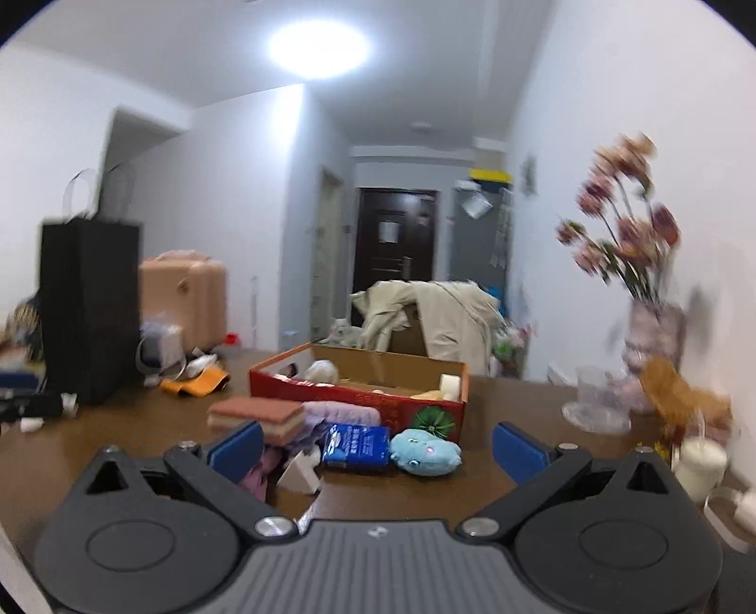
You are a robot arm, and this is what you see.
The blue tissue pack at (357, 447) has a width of 0.078 meters.
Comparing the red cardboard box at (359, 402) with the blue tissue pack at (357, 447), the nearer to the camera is the blue tissue pack.
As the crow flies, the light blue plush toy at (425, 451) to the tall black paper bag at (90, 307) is 0.570 meters.
